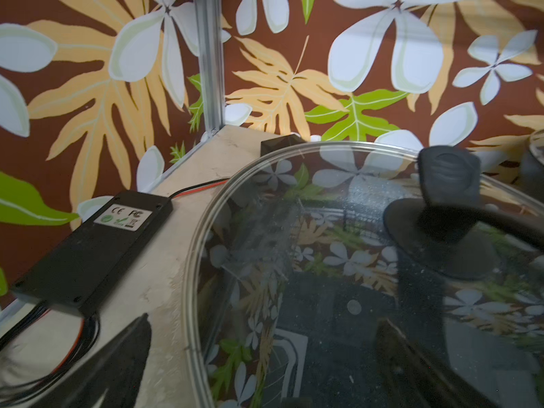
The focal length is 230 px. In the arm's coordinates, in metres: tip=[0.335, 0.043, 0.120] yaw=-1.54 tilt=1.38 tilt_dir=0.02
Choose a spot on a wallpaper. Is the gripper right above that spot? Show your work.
Wallpaper: pixel (71, 108)
Where the gripper would land: (254, 405)
Gap right in the image ≈ -0.218 m
Gap up in the image ≈ 0.216 m
Image right, in the arm's axes = (cos(yaw), sin(yaw)) = (cos(-1.54), sin(-1.54)) = (0.031, -1.000)
Image up, in the arm's axes = (-sin(yaw), cos(yaw)) = (1.000, 0.031)
Move = gap right · image right + gap up · image up = -0.218 · (0.031, -1.000) + 0.216 · (1.000, 0.031) = (0.209, 0.225) m
Goal = tip + move = (0.335, 0.043) + (0.209, 0.225) = (0.544, 0.268) m
Length of the move = √(0.209² + 0.225²) = 0.307 m
Lined up (within 0.02 m)? 0.307 ≥ 0.02, so no
